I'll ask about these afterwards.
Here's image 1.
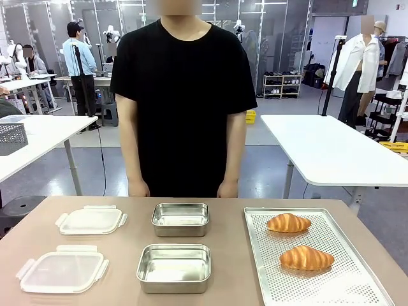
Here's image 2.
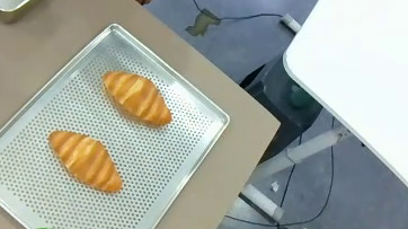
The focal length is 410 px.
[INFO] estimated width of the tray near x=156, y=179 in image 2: 30.9 cm
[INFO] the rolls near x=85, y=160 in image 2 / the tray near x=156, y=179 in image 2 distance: 14.2 cm
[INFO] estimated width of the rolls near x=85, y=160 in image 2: 7.1 cm
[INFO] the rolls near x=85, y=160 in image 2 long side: 14.1 cm
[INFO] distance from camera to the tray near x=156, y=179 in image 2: 72.6 cm
